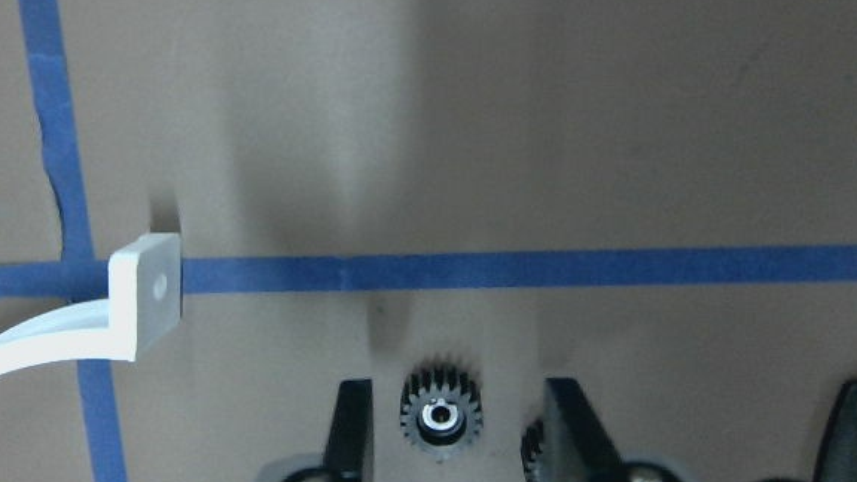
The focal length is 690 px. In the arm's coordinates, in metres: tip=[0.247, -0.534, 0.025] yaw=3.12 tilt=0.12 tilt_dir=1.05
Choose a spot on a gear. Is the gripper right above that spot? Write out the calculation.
Gear: at (441, 414)
Going straight down, the gripper lands at: (455, 358)
Error right in the image ≈ -0.004 m
Error up in the image ≈ -0.015 m
Image right, in the arm's axes = (cos(yaw), sin(yaw)) = (cos(3.12), sin(3.12)) = (-1.000, 0.022)
Image up, in the arm's axes = (-sin(yaw), cos(yaw)) = (-0.022, -1.000)
Move = error right × image right + error up × image up = -0.004 × (-1.000, 0.022) + (-0.015) × (-0.022, -1.000) = (0.004, 0.015) m
Goal = tip + move = (0.247, -0.534) + (0.004, 0.015) = (0.251, -0.519) m
Length of the move = √(0.004² + 0.015²) = 0.016 m
Lined up (within 0.02 m)? 0.016 < 0.02, so yes
